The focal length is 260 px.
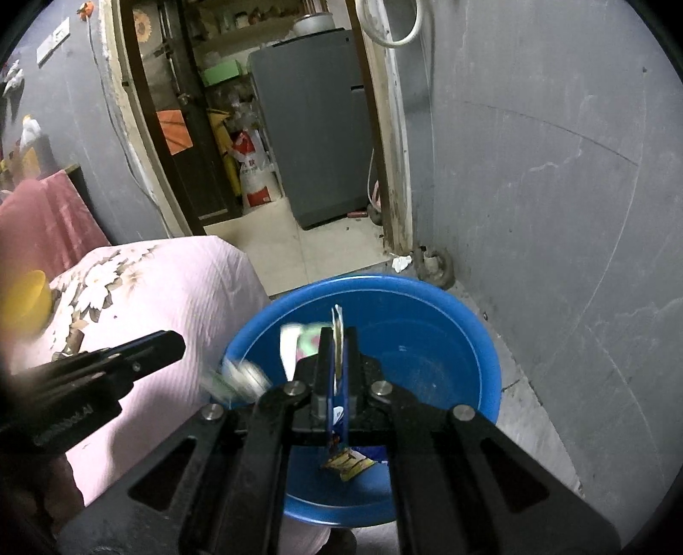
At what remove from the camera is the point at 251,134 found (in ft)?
4.49

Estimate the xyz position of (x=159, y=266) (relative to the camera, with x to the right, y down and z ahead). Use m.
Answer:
(-0.227, -0.006, 0.281)

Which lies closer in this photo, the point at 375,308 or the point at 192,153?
the point at 375,308

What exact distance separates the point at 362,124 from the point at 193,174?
101.0 cm

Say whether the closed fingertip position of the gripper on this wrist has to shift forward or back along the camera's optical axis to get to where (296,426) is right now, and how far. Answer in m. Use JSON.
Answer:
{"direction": "back", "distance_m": 0.063}

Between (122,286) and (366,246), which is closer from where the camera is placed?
(122,286)

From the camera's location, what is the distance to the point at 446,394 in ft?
0.93

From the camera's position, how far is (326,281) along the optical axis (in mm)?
324

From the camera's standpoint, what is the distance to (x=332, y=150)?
3.321 feet

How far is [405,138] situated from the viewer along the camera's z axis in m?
0.68

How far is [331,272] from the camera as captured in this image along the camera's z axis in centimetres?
98.6

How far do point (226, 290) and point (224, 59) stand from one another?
187.9 cm

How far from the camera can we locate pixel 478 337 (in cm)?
21.4

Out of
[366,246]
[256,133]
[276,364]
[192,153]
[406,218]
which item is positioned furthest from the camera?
[256,133]

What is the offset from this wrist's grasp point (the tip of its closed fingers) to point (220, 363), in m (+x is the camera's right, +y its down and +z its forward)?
(-0.123, 0.061, 0.117)

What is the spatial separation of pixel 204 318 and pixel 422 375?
0.30m

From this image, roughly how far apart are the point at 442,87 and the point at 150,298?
0.75 metres

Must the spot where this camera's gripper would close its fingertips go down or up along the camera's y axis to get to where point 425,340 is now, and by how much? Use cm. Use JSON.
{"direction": "down", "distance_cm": 5.0}

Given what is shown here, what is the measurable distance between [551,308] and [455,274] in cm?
42.8

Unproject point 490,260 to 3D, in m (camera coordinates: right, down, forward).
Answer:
(0.402, -0.029, 0.601)

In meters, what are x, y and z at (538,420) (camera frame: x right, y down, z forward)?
(0.510, 0.376, 0.430)

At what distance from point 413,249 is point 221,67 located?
1.63 metres

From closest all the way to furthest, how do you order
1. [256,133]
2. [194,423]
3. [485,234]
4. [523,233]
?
1. [194,423]
2. [523,233]
3. [485,234]
4. [256,133]

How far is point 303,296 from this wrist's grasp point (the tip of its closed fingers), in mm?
192

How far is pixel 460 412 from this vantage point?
0.06 meters

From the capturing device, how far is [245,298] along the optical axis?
0.34 metres

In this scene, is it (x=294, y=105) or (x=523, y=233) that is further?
(x=294, y=105)
